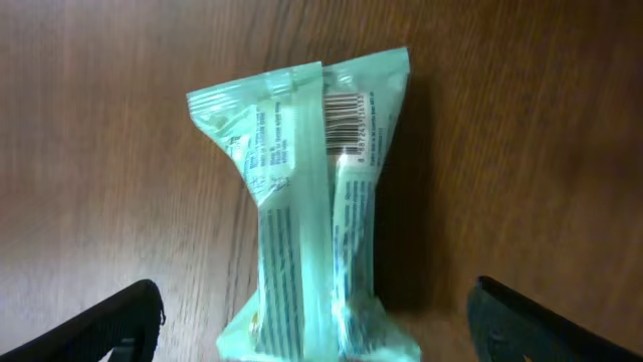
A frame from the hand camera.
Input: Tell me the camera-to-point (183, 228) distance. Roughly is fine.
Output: 168 millimeters.
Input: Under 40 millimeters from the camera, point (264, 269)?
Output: Nope.
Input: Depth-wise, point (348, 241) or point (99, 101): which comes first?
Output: Point (348, 241).
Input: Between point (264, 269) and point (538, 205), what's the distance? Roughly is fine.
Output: 110 millimeters.
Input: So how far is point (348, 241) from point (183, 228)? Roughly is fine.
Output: 102 millimeters.
